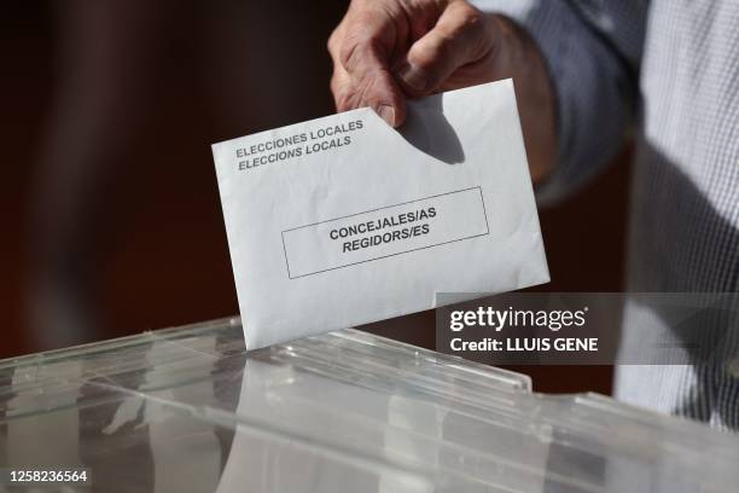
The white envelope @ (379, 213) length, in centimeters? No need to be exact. 16
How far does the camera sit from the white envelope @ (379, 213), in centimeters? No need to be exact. 70
